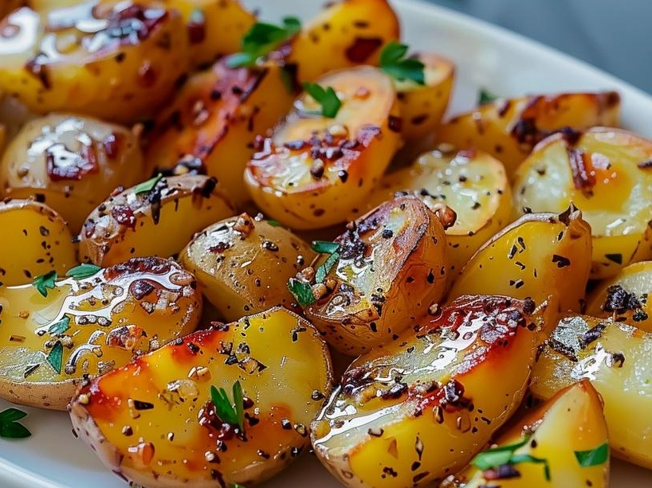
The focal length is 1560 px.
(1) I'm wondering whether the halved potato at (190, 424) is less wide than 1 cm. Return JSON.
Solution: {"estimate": false}
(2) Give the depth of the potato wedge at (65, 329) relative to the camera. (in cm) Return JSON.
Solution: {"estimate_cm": 31.1}
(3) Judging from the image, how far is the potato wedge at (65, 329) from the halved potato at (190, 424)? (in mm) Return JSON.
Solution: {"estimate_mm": 35}
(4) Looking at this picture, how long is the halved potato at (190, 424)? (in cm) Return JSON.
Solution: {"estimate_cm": 4.8}
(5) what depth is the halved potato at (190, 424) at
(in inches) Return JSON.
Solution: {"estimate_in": 11.6}
